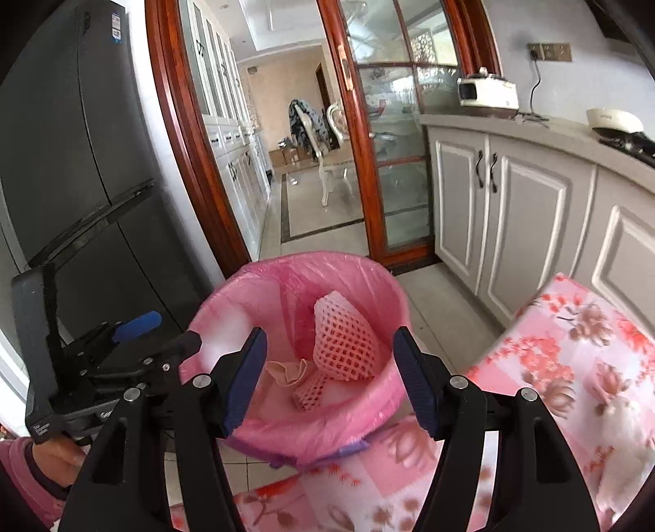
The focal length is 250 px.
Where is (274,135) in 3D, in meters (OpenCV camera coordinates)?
(-1.152, -2.829, 4.657)

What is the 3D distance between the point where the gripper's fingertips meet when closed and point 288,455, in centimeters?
10.7

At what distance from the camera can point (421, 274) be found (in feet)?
4.153

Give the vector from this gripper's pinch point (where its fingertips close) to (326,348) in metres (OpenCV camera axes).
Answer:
(-0.005, 0.054, 0.157)

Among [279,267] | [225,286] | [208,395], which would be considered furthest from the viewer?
[279,267]

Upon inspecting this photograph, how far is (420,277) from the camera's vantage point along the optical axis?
4.118 ft

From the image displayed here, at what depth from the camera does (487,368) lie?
0.206 meters

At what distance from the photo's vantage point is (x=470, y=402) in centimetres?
6.2

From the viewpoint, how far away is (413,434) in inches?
6.99

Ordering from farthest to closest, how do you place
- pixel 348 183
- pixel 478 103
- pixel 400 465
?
pixel 348 183, pixel 478 103, pixel 400 465

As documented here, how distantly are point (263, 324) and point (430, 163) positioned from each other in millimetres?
1173

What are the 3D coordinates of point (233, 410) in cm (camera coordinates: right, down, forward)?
(-3.2, 4.6, 7.0)

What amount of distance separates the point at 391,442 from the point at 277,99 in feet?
18.248

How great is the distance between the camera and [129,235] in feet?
1.910

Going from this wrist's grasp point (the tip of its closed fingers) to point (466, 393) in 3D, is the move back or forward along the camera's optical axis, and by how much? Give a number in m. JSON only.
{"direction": "back", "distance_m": 0.063}

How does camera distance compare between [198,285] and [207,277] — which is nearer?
[198,285]

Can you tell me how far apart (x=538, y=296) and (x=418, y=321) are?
80.5 cm

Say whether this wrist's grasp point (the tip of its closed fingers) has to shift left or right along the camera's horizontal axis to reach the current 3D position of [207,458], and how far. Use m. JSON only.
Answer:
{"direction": "left", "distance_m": 0.031}

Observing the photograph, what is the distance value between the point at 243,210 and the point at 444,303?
134.1 centimetres

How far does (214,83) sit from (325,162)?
126.0cm

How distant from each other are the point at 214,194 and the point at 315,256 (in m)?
0.897

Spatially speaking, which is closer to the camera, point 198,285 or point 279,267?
point 279,267

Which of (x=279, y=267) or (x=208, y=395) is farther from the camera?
(x=279, y=267)

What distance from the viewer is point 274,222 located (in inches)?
93.58

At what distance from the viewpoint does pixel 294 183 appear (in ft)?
11.552

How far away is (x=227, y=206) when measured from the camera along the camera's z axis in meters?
1.093

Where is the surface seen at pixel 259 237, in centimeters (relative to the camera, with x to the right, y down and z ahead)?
(-57.2, -26.8, 198.2)
